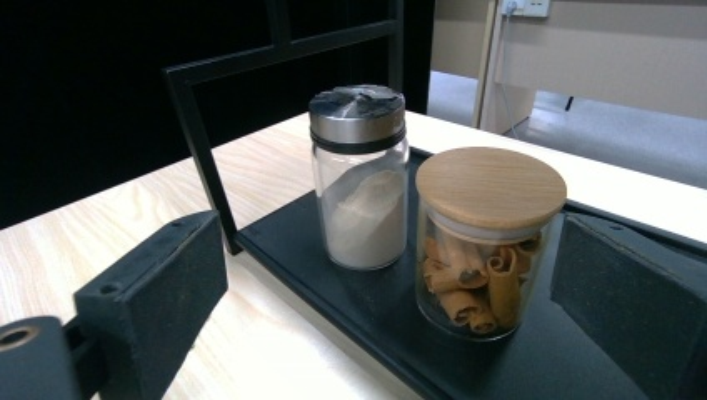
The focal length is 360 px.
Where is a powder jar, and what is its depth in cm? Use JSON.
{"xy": [359, 177], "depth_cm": 19.0}
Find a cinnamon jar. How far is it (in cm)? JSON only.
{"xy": [487, 240], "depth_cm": 14.9}
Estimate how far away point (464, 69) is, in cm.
159.9
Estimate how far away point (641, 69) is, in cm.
119.3
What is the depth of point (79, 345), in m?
0.058
